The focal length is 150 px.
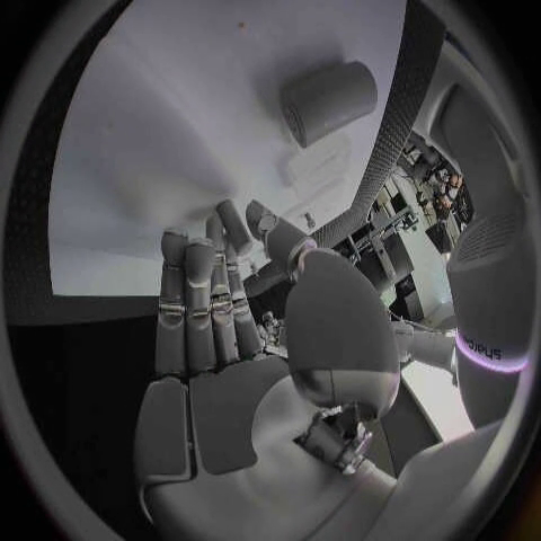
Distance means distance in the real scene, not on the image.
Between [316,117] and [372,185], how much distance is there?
322 millimetres

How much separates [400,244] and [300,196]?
1.51 meters

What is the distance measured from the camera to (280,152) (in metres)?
0.12

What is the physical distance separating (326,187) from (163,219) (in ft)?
0.68

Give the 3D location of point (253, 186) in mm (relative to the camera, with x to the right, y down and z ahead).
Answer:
(-13, -66, 140)

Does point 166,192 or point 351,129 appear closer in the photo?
point 166,192

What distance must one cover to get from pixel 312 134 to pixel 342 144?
9.2 cm

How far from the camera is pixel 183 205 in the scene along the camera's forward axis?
10.8 cm

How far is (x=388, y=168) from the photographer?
9.60 inches

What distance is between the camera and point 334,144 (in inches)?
5.16

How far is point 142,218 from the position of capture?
0.297ft

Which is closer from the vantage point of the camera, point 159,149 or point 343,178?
point 159,149

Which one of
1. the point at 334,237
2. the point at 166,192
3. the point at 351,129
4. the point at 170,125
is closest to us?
the point at 170,125

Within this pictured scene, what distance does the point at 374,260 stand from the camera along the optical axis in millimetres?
1134

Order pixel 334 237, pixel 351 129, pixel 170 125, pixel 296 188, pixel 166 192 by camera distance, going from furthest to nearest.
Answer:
pixel 334 237 > pixel 296 188 > pixel 351 129 > pixel 166 192 > pixel 170 125

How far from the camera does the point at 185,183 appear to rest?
93 mm

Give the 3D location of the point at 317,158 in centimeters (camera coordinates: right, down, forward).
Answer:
(5.4, -9.6, 14.1)

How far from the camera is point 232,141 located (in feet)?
0.29

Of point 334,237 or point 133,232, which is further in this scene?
point 334,237

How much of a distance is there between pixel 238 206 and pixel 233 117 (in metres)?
0.08

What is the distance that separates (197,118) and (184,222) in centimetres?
7.7

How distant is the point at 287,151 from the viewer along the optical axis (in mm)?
120

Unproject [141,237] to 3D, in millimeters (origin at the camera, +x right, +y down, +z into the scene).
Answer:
(-108, -23, 103)
